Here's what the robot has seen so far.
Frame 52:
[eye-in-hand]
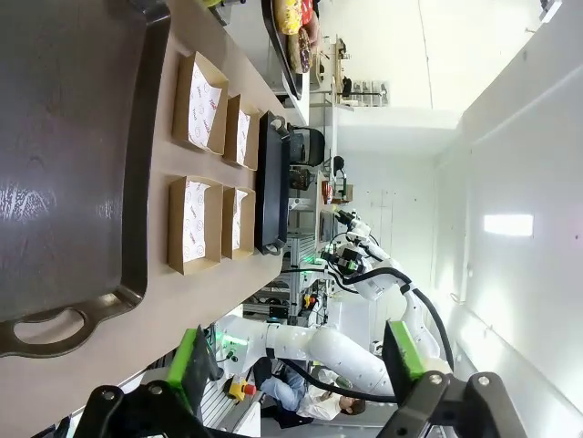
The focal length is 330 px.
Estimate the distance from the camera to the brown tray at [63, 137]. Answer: Along the camera's viewing axis, the brown tray at [63, 137] is 0.25 metres out.
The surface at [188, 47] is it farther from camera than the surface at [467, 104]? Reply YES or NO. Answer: NO
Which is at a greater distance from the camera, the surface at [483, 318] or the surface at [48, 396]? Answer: Of the two, the surface at [483, 318] and the surface at [48, 396], the farther is the surface at [483, 318].
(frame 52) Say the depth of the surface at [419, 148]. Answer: Relative to the camera, the surface at [419, 148] sits at a depth of 4.52 metres.
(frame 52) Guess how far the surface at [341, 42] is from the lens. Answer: Measured from the camera, the surface at [341, 42] is 4.35 metres away.
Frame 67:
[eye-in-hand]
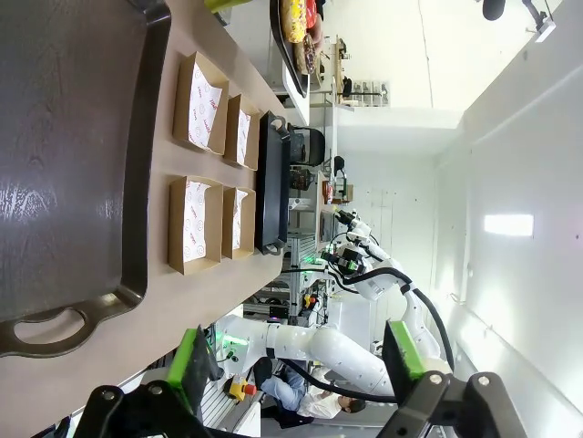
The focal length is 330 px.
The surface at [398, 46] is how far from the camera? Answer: The z-distance from the camera to the surface at [398, 46] is 4.15 metres.
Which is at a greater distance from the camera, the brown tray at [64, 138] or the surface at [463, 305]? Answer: Between the brown tray at [64, 138] and the surface at [463, 305], the more distant from the lens is the surface at [463, 305].
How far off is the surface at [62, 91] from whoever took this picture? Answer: The surface at [62, 91] has a depth from the camera of 0.24 metres.
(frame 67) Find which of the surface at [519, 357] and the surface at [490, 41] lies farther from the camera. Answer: Of the surface at [519, 357] and the surface at [490, 41], the more distant from the viewpoint is the surface at [490, 41].
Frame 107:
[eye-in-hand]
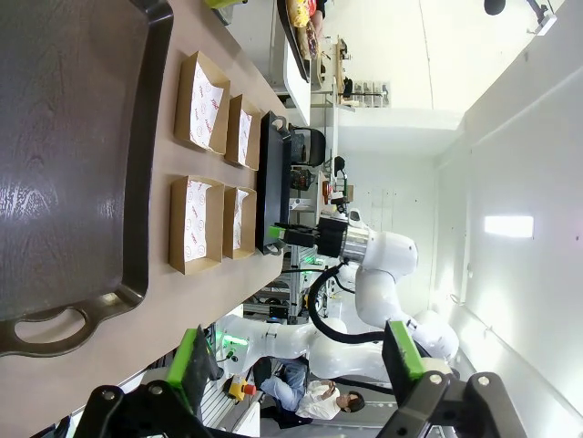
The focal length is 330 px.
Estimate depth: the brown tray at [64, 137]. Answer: The estimated depth of the brown tray at [64, 137] from the camera is 0.25 metres.
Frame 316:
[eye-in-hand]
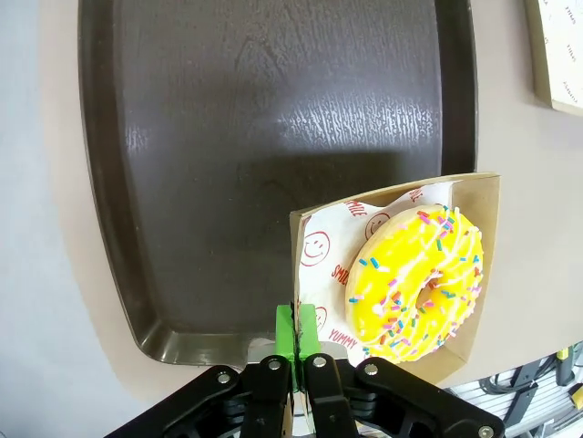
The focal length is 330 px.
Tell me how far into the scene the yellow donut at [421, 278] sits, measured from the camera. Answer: The picture puts the yellow donut at [421, 278] at a depth of 0.16 metres.
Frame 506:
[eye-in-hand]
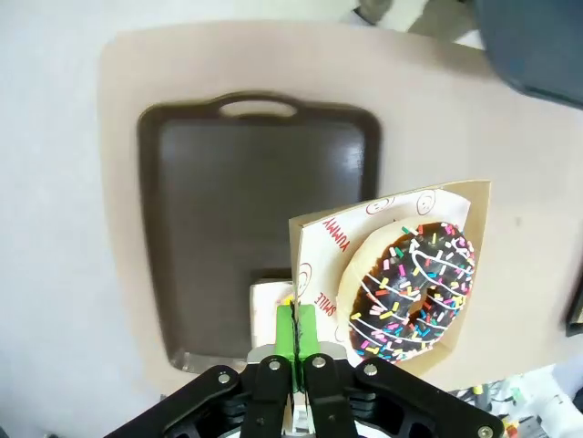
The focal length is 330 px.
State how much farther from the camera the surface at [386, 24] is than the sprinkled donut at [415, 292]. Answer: The difference in camera distance, the surface at [386, 24] minus the sprinkled donut at [415, 292], is 0.89 metres.
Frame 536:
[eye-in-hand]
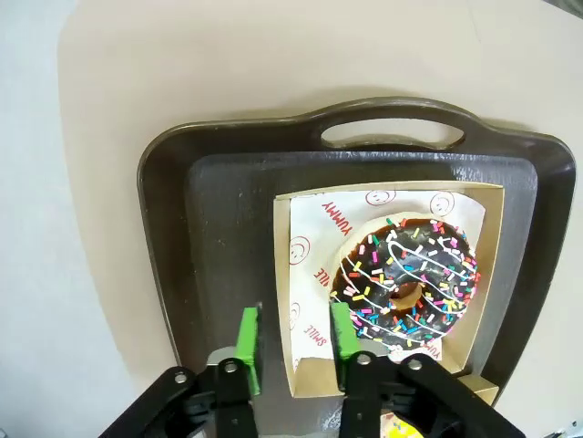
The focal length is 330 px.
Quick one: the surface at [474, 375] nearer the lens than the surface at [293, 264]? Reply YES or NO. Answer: NO
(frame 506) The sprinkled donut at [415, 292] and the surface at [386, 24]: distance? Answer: A string stretched from the sprinkled donut at [415, 292] to the surface at [386, 24] would measure 1.22 metres.
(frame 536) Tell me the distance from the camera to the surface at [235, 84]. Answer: The depth at the surface at [235, 84] is 0.18 metres.
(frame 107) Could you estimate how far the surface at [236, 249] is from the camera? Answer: The distance from the camera to the surface at [236, 249] comes out to 0.71 metres.
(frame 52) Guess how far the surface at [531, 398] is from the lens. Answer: The surface at [531, 398] appears at a camera distance of 1.74 metres.
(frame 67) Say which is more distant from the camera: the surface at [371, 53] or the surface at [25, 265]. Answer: Between the surface at [371, 53] and the surface at [25, 265], the one lying at greater depth is the surface at [371, 53].
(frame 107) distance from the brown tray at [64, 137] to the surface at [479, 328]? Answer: Measured point to point, the brown tray at [64, 137] and the surface at [479, 328] are 3.61 metres apart.
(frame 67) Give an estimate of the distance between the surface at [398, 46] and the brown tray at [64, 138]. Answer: Going straight from the surface at [398, 46] to the brown tray at [64, 138] covers 4.95 metres.
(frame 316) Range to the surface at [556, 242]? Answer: From where the picture was taken, the surface at [556, 242] is about 0.27 metres away.
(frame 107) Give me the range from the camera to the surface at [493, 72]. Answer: The depth at the surface at [493, 72] is 3.55 metres.
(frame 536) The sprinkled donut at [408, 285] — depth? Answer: The sprinkled donut at [408, 285] lies at roughly 0.18 metres from the camera.
